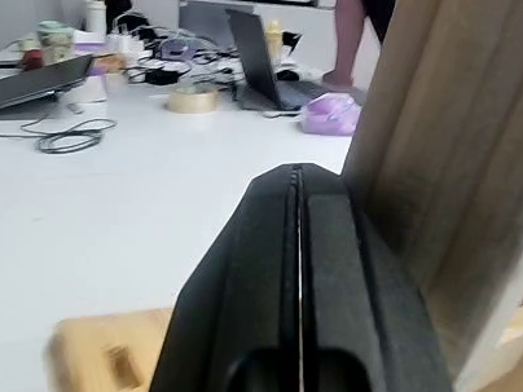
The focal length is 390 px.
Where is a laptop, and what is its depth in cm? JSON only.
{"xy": [256, 60], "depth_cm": 103.9}
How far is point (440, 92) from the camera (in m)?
0.082
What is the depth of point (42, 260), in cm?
38.9
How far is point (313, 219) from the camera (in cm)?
7.1
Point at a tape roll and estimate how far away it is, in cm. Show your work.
Pixel: (188, 98)
Edge pixels: (168, 99), (216, 99)
Apparent size = 216 − 168 = 48 px
Physical size ≈ 10.9 cm
Depth = focal length × physical size / apparent size = 390 × 10.9 / 48 = 88.6 cm
